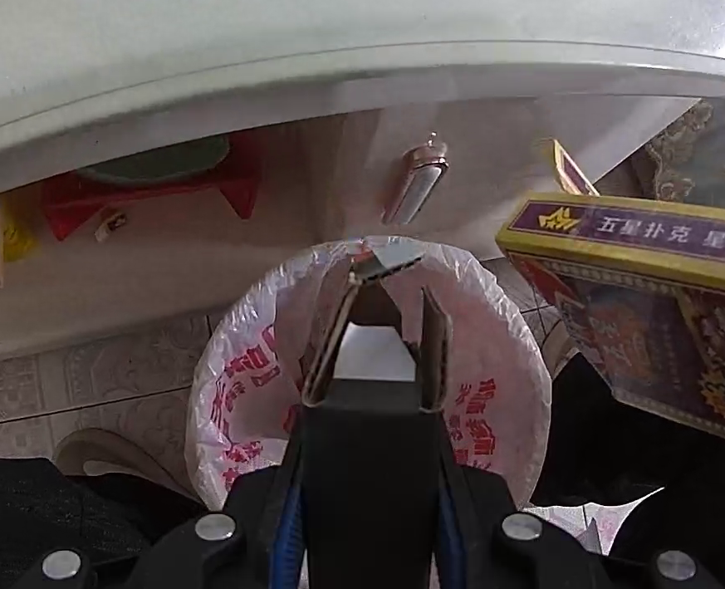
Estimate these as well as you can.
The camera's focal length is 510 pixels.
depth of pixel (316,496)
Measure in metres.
approximately 0.091 m
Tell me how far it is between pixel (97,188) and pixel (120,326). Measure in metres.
approximately 0.150 m
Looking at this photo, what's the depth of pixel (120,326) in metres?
approximately 0.471 m
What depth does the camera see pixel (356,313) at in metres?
approximately 0.098 m
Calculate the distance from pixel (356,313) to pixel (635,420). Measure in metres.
approximately 0.359 m
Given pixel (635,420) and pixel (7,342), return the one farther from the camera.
pixel (7,342)
